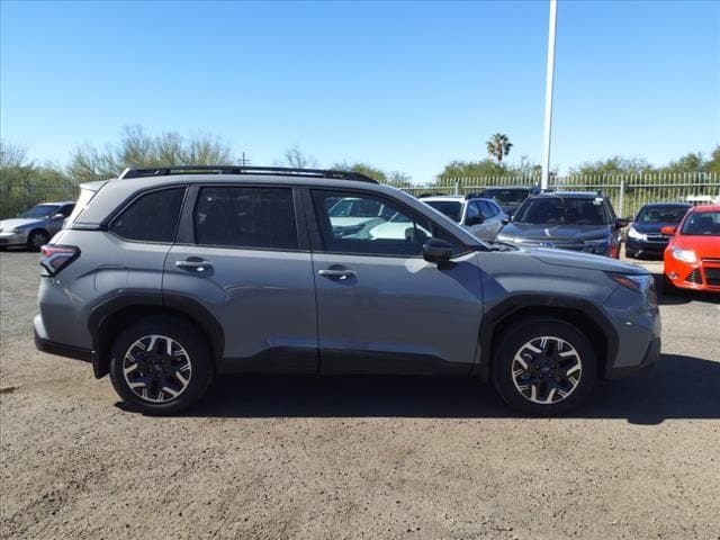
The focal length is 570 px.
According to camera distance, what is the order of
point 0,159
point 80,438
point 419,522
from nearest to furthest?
point 419,522 → point 80,438 → point 0,159

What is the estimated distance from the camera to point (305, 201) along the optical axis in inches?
171

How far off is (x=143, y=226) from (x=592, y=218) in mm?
7992

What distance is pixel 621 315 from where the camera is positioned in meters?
4.21

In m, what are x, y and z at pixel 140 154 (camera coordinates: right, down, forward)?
(-12.48, -6.54, 32.16)

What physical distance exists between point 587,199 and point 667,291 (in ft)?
6.84

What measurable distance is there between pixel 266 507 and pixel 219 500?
0.93 ft

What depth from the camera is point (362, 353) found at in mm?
4242

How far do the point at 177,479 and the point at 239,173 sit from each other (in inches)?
92.4

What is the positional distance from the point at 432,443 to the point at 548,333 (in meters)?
1.20

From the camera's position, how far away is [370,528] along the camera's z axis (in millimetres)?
2908

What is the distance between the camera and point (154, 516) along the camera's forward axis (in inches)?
119

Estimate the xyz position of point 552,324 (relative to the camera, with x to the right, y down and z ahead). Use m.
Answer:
(1.44, 0.41, 4.23)

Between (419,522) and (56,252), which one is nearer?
(419,522)

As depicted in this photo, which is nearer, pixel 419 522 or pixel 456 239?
pixel 419 522

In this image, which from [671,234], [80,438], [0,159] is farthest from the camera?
[0,159]

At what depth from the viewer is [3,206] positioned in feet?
88.9

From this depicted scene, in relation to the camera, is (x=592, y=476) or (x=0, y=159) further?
(x=0, y=159)

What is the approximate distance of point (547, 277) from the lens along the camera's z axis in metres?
4.21

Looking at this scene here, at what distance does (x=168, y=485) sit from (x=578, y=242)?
24.3 feet

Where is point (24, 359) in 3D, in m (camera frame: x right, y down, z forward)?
(-3.47, 0.93, 5.86)

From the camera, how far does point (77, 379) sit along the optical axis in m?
5.21

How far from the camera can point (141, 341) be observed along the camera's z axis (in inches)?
168
